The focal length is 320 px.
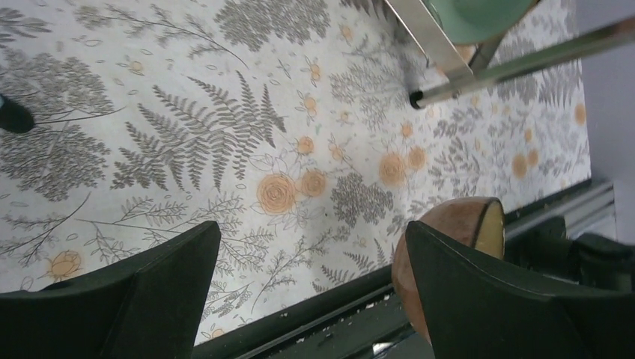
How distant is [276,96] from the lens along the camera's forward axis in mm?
313

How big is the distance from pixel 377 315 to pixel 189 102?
0.302 m

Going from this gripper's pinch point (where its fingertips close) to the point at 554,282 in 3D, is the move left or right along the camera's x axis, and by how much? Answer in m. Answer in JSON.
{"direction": "right", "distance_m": 0.059}

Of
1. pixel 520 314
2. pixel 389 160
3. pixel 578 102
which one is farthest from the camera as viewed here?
pixel 578 102

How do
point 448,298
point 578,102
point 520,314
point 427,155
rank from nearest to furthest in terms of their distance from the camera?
point 520,314
point 448,298
point 427,155
point 578,102

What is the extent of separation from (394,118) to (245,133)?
0.181 m

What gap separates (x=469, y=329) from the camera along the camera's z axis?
90 millimetres

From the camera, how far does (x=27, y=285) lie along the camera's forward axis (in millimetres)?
226

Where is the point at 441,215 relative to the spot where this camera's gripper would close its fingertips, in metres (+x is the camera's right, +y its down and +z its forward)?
(0.093, 0.006, 0.089)

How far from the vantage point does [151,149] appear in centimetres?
26.2

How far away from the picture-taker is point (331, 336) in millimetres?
344

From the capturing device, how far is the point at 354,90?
0.355 m

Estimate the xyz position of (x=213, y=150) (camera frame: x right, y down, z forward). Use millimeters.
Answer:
(-94, -29, 285)

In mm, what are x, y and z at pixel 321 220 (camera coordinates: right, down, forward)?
(3, 39, 338)

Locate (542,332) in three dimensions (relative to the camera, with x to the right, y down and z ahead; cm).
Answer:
(4.3, 2.9, 6.1)

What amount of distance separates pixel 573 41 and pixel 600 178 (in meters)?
0.577

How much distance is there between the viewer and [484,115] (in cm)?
46.3

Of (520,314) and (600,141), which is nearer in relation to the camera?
(520,314)

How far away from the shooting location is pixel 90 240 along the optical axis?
0.799 feet

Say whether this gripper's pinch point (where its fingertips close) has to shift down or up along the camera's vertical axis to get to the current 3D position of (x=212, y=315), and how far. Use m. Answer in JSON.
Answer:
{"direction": "down", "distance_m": 0.100}

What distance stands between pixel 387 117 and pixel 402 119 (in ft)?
0.076

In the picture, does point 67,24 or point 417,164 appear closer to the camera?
point 67,24

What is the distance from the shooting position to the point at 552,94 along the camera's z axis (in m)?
0.548

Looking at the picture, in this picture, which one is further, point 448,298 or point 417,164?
point 417,164

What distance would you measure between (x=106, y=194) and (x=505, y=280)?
27.1 centimetres

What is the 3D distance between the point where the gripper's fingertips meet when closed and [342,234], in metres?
0.206

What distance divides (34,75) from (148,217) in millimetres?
128
